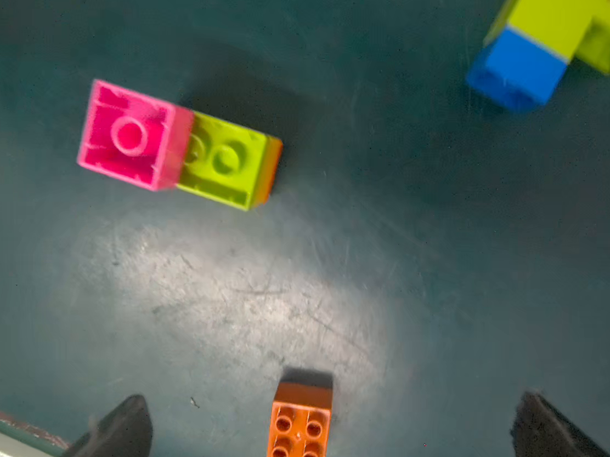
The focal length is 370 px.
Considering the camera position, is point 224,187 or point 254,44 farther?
point 254,44

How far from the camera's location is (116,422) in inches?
3.66

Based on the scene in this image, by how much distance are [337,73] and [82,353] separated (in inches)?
8.54

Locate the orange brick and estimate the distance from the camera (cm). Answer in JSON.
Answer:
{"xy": [298, 427], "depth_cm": 20.9}

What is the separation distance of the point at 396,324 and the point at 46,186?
0.711 feet

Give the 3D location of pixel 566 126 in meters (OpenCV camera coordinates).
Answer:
(0.140, -0.051, 0.186)

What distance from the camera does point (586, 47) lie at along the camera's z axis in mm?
172

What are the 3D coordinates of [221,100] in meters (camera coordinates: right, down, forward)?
(-0.046, -0.067, 0.205)

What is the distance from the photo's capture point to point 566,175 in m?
0.189

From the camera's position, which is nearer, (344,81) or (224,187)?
(224,187)

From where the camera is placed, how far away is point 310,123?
20.1 centimetres

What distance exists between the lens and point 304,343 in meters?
0.221

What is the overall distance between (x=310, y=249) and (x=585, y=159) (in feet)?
0.508

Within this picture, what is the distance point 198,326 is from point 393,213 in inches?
5.12

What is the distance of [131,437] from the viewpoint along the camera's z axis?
0.320ft

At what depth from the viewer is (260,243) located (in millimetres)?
214

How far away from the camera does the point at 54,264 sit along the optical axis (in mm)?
231

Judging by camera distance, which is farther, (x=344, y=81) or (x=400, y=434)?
(x=400, y=434)
